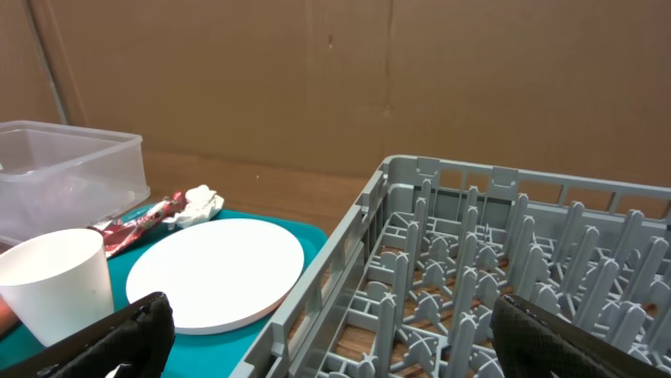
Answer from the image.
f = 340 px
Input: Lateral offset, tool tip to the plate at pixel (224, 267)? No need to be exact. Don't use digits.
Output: Left by thirteen centimetres.
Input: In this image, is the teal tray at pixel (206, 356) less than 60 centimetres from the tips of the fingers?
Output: Yes.
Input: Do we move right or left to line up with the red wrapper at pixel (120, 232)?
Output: Left.
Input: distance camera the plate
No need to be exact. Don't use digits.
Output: Forty centimetres.
